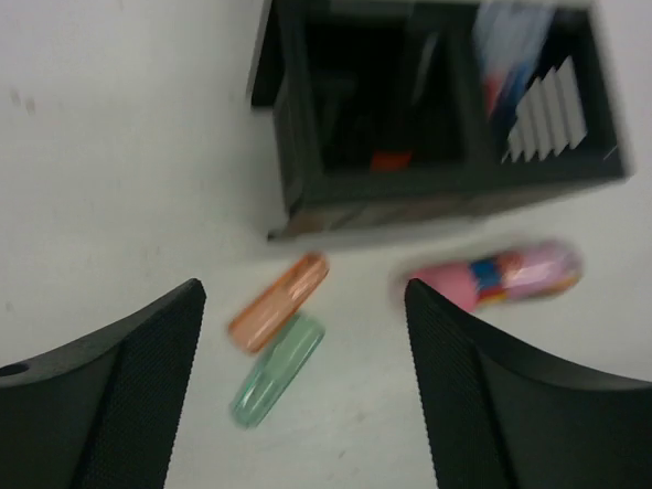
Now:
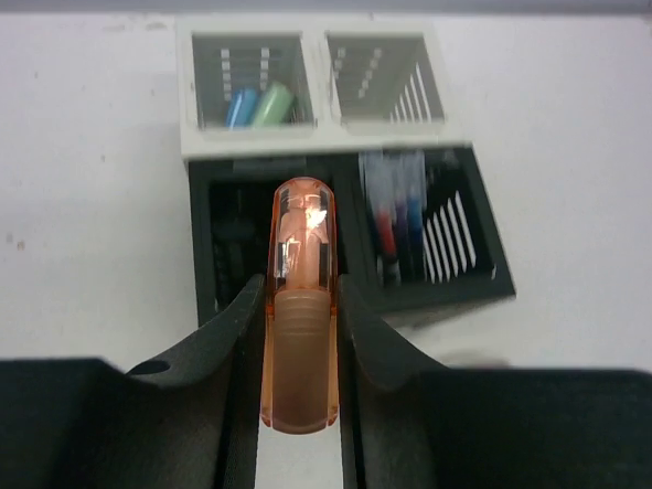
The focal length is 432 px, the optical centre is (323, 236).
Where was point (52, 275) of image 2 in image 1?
[74, 144]
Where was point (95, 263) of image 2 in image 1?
[125, 131]
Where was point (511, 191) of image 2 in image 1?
hidden
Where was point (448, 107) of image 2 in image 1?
out of view
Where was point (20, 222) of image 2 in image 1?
[25, 76]
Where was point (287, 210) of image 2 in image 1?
moved
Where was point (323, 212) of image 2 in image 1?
moved
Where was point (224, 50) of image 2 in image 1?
out of view
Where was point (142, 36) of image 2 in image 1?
out of view
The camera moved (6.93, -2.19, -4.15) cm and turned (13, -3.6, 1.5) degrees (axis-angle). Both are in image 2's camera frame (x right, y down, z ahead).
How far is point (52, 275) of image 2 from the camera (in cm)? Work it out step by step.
Match in image 1: (74, 144)
Lens distortion: small
Without the rotation = (74, 144) rotated by (-13, 3.6, -1.5) degrees = (113, 251)
Parallax in x = 113 - 52 = 61 px
Pixels from centre = 113 - 323 = -210 px
Depth = (focal length * move right - pixels from centre * move ahead) / parallax = (432 * 6.93 - (-210) * (-4.15)) / 61 = (2993.76 - 871.5) / 61 = 2122.26 / 61 = 34.8 cm
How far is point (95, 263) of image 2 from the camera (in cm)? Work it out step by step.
Match in image 1: (125, 131)
Lens distortion: small
Without the rotation = (125, 131) rotated by (-13, 3.6, -1.5) degrees = (160, 237)
Parallax in x = 160 - 95 = 65 px
Pixels from centre = 160 - 323 = -163 px
Depth = (focal length * move right - pixels from centre * move ahead) / parallax = (432 * 6.93 - (-163) * (-4.15)) / 65 = (2993.76 - 676.45) / 65 = 2317.31 / 65 = 35.7 cm
